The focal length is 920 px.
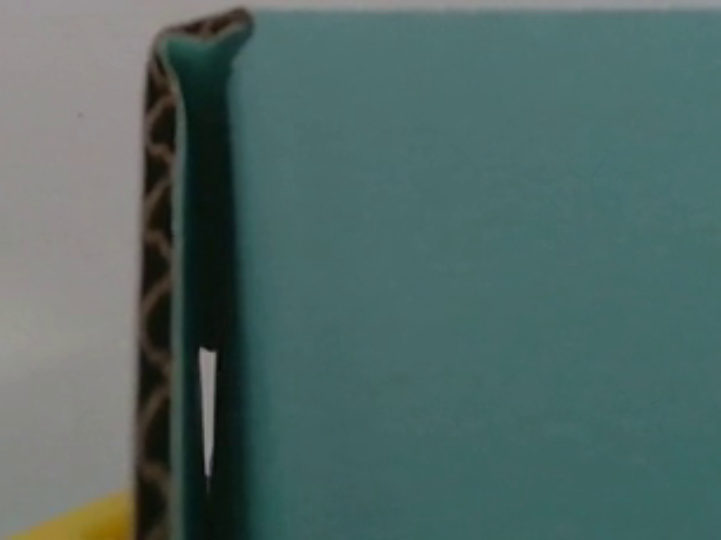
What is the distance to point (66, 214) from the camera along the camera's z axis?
209 mm

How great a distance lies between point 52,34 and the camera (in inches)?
8.40

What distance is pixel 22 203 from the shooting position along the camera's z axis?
0.204 m

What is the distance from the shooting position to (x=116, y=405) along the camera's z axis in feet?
0.684

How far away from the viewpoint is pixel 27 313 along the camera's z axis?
0.201 metres

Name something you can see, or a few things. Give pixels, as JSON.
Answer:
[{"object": "paper box", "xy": [595, 395]}]

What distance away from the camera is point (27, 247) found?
0.203m

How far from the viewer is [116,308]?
21.2 centimetres
